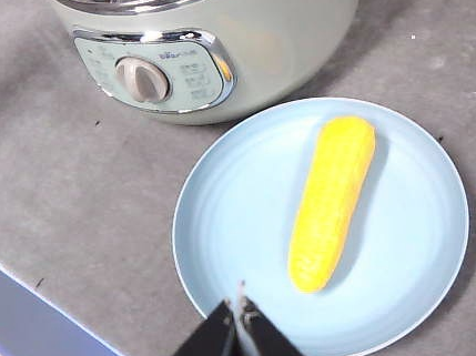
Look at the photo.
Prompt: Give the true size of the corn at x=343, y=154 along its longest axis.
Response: 128 mm

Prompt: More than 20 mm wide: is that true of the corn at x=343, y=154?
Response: Yes

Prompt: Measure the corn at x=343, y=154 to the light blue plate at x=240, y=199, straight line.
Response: 87 mm

